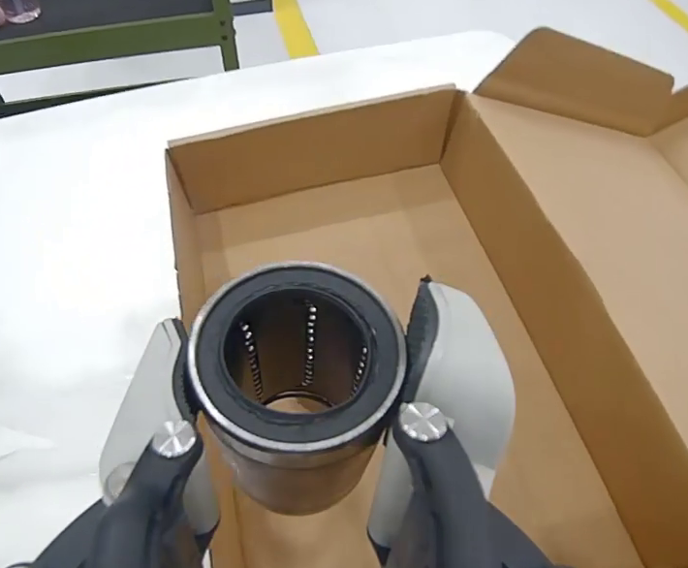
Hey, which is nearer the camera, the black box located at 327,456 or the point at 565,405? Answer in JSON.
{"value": null}
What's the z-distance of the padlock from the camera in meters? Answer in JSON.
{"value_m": null}
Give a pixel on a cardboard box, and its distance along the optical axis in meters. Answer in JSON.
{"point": [678, 332], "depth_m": 0.243}
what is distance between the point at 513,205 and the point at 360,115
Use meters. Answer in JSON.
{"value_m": 0.121}
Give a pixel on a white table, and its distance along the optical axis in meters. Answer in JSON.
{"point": [29, 215], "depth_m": 0.369}
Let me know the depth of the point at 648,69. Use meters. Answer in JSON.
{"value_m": 0.360}
